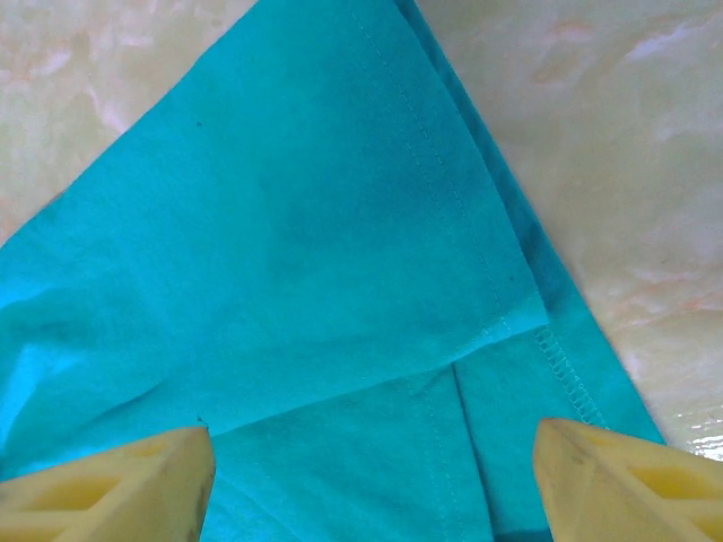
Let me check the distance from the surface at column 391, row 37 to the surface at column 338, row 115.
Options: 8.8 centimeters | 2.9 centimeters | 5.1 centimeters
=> 2.9 centimeters
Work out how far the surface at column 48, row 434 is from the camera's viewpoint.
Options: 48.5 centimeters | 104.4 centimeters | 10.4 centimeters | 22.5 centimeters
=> 22.5 centimeters
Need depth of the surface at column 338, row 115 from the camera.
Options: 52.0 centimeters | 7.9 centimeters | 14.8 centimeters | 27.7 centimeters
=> 14.8 centimeters
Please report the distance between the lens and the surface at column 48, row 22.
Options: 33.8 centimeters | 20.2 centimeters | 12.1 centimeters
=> 20.2 centimeters
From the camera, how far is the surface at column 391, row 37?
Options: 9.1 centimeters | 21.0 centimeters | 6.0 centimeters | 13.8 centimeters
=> 13.8 centimeters
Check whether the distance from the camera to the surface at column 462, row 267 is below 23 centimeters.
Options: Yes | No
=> Yes
